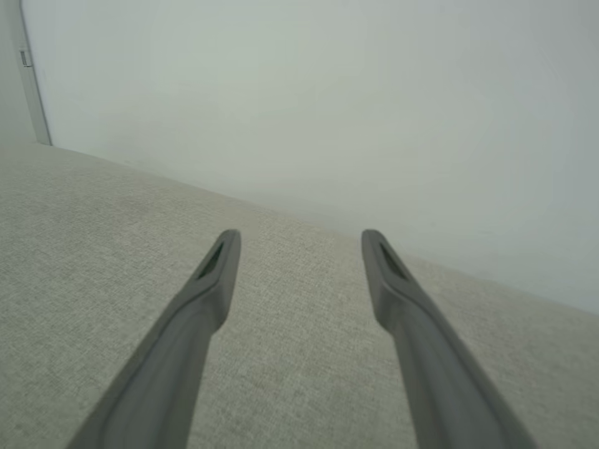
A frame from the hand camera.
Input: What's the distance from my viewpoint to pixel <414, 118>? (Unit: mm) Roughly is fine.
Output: The distance from the camera to pixel <414, 118> is 417 millimetres.
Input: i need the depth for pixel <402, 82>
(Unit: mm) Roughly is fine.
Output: The camera sees pixel <402, 82> at a depth of 406 millimetres.
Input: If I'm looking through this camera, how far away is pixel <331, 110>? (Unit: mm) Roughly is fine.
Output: Relative to the camera, pixel <331, 110> sits at a depth of 458 millimetres.
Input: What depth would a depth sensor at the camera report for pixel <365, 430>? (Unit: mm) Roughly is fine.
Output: Seen from the camera, pixel <365, 430> lies at a depth of 139 millimetres.
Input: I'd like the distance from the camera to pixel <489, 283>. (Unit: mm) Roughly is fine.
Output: Seen from the camera, pixel <489, 283> lies at a depth of 280 millimetres.
